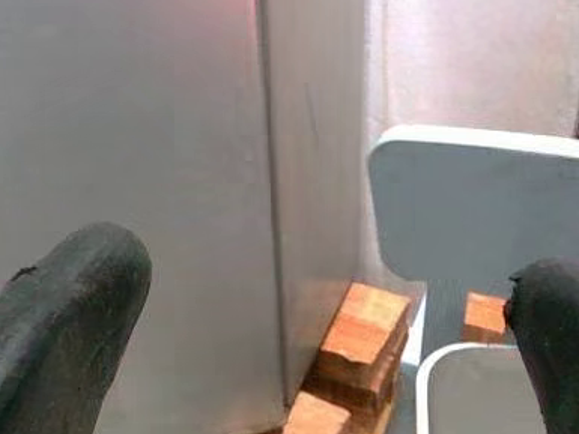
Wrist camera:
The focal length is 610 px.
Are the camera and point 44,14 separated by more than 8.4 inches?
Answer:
yep
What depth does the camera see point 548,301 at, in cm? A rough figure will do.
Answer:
9 centimetres
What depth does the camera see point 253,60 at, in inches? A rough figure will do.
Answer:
20 inches
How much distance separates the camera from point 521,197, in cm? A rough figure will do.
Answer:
52 centimetres
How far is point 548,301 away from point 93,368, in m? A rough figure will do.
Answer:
0.07 metres
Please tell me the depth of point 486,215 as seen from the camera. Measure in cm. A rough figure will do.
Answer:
54 centimetres
